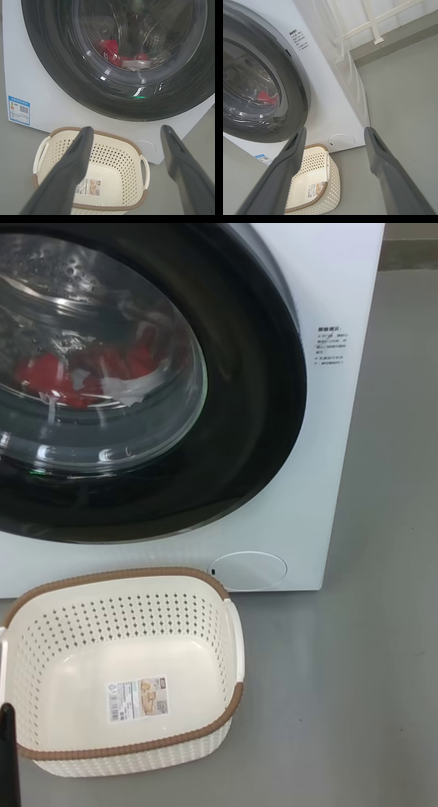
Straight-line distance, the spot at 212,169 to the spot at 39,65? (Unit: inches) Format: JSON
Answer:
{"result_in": 32.2}
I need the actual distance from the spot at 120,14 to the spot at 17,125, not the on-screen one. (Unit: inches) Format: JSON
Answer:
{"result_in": 20.0}
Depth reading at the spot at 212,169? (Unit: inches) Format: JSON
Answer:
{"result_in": 29.1}
